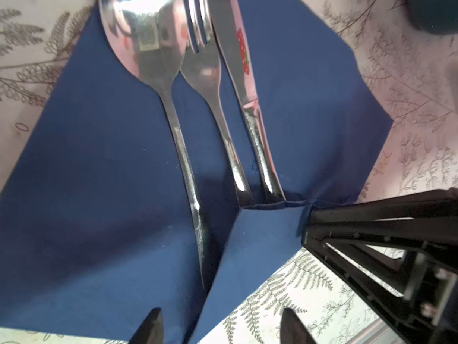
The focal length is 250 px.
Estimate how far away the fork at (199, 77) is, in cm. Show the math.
Actual size ≈ 1.9 cm
Edge pixels: (186, 80), (221, 73)
Size in the image = √((221 − 186)² + (80 − 73)²) = 36 px
Distance from the camera = focal length × actual size ÷ size in the image = 250 × 1.9 ÷ 36 = 13.2 cm
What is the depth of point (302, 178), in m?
0.17
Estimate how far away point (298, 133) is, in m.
0.16
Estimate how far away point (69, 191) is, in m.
0.11
